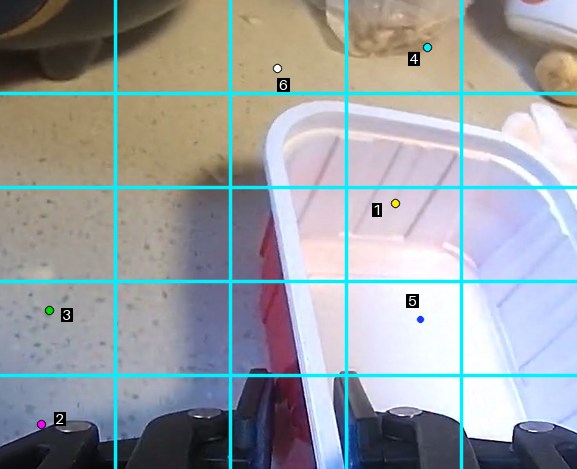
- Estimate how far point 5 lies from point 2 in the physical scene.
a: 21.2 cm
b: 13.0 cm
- b
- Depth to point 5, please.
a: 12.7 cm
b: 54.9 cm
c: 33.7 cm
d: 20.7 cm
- d
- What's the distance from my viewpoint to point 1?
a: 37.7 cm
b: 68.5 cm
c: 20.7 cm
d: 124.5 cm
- c
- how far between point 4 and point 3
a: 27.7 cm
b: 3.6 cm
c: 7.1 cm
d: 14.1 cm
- a
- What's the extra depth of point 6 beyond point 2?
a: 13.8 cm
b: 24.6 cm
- a
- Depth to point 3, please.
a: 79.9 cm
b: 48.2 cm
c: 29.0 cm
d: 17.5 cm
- d
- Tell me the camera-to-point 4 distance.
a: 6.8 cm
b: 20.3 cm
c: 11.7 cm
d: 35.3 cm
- d
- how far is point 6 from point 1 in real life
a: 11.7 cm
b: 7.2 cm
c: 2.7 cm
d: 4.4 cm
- a
